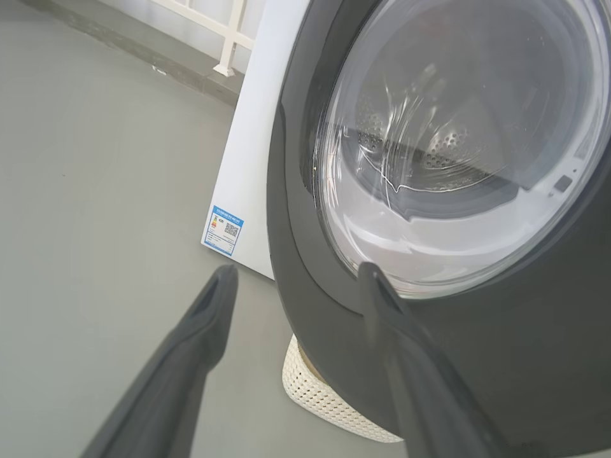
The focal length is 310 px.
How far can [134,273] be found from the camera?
547 mm

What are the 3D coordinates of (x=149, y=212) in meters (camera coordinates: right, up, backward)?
(-0.337, 0.037, -0.653)

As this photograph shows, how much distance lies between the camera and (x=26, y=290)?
0.445 metres

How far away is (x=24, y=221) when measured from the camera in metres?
0.510

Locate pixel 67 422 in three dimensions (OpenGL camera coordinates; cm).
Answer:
(-31.1, -25.3, -36.6)

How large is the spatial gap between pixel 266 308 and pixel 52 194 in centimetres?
47.7

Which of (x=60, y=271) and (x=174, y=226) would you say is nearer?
(x=60, y=271)

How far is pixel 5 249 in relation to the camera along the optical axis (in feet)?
1.531

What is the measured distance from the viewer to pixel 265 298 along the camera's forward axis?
0.651 meters

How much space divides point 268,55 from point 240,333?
46.2 centimetres

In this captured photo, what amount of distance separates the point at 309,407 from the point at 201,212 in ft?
1.573

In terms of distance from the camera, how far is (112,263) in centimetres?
54.0

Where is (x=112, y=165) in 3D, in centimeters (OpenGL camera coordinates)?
(-43.9, 14.5, -68.7)

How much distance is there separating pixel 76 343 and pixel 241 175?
1.249ft

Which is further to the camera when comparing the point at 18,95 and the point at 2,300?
the point at 18,95

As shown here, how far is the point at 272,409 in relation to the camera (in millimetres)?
502

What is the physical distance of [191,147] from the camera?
0.868 metres

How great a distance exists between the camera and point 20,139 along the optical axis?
2.009ft

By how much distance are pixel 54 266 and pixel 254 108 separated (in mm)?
423

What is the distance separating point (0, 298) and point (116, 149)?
418 millimetres

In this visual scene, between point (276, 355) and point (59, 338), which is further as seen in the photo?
point (276, 355)
